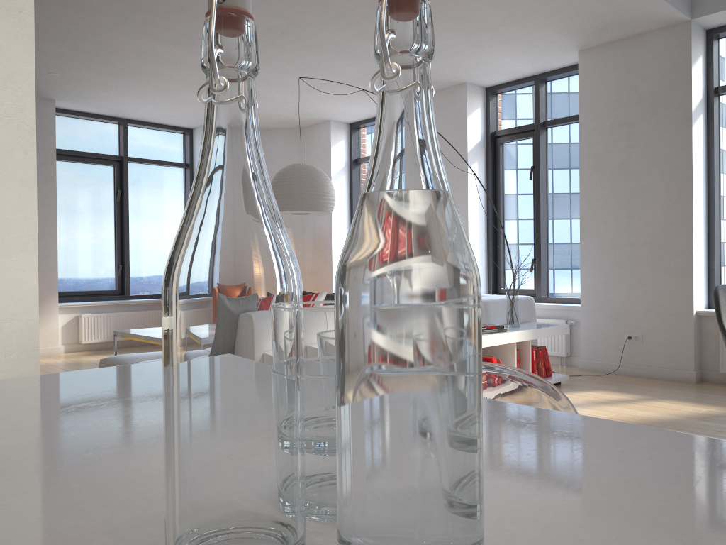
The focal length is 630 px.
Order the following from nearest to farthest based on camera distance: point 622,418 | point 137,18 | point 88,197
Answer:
1. point 622,418
2. point 137,18
3. point 88,197

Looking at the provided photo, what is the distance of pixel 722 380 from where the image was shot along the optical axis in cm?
517

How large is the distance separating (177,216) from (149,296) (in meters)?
1.24

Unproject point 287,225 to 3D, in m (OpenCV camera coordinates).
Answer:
(-1.08, -0.68, 9.03)

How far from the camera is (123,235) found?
833cm

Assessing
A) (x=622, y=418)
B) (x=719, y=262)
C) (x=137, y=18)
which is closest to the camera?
(x=622, y=418)

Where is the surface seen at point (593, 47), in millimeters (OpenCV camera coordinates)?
(2129, -2070, 5800)

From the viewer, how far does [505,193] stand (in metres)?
7.06

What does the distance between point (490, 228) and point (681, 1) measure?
9.39 ft

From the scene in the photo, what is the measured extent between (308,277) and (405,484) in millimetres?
8722

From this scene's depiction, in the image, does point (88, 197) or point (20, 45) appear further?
point (88, 197)

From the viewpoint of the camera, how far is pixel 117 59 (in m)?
6.00

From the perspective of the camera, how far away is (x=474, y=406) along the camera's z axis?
26cm

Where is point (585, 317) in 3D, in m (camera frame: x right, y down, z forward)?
(2.09, 0.42, 5.89)

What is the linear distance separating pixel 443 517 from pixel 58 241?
8537mm

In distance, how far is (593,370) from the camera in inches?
229

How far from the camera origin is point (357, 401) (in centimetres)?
26

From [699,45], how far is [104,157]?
6857 millimetres

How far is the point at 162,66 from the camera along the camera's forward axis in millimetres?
6207

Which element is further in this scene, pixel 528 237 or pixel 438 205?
pixel 528 237

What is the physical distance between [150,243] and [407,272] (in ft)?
29.3

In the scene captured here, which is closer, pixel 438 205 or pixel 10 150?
pixel 438 205

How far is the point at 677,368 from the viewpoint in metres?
5.30
